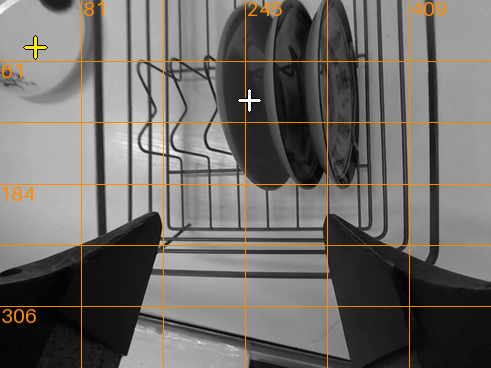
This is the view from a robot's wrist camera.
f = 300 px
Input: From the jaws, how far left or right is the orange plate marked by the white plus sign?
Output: 3 millimetres right.
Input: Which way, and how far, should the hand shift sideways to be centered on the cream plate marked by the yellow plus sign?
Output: 257 millimetres left.
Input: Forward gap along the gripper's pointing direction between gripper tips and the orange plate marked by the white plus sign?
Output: 110 millimetres.
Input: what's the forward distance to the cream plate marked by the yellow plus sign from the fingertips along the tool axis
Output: 271 millimetres.
